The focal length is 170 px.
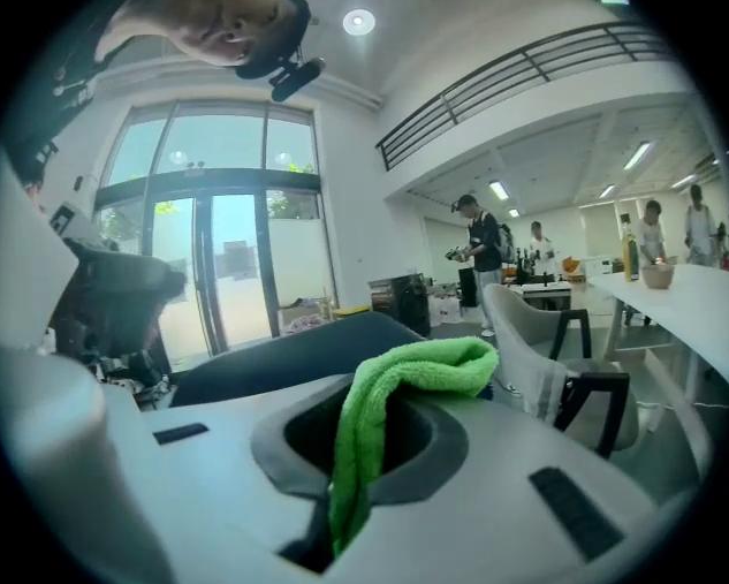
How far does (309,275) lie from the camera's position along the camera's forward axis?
2466mm

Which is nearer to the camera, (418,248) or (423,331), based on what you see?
(423,331)

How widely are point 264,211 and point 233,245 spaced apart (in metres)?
0.64

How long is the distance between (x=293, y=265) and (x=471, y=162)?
3363 millimetres

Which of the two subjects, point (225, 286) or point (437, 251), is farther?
point (437, 251)

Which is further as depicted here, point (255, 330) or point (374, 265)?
point (374, 265)

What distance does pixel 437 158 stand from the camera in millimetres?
2027

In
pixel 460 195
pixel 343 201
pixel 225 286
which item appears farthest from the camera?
pixel 460 195

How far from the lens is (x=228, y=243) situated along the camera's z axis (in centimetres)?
183.4

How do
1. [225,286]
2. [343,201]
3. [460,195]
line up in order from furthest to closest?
[460,195]
[343,201]
[225,286]

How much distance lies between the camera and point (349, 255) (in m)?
2.53

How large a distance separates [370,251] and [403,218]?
1229 millimetres

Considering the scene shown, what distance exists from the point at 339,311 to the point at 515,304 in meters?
1.89

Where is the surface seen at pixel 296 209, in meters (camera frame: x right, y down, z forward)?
(-1.043, -1.276, 2.412)

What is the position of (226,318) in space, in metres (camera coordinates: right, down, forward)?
(-1.722, 0.335, 1.812)

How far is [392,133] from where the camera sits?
2.59 metres

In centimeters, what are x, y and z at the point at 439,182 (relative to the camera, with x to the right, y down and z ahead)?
(150.5, -219.0, 298.1)

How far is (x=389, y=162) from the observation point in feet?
9.46

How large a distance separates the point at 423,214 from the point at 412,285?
2.53 metres

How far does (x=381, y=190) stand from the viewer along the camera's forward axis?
2.97m

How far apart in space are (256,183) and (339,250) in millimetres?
1575

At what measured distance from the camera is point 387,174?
2802 mm

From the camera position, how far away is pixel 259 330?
81.08 inches
